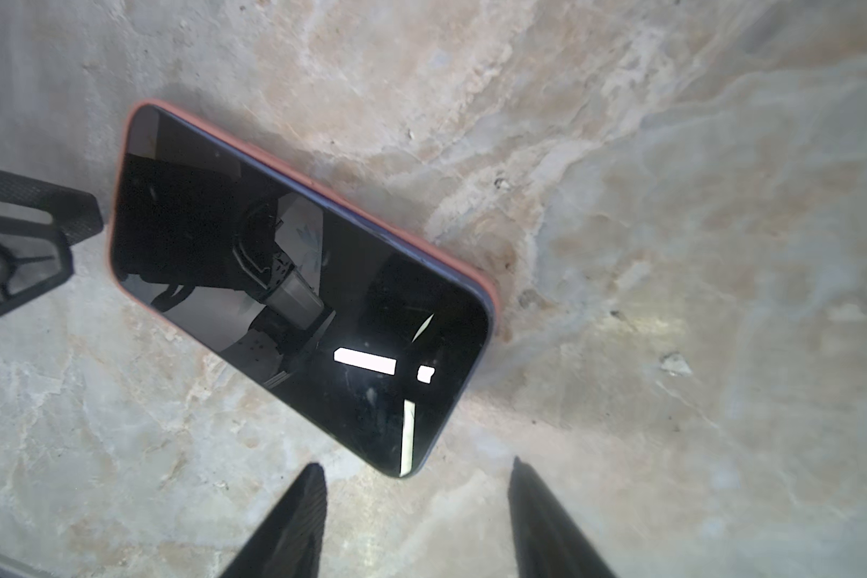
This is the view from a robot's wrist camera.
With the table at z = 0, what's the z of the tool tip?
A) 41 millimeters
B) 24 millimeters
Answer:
A)
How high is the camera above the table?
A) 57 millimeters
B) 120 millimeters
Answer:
B)
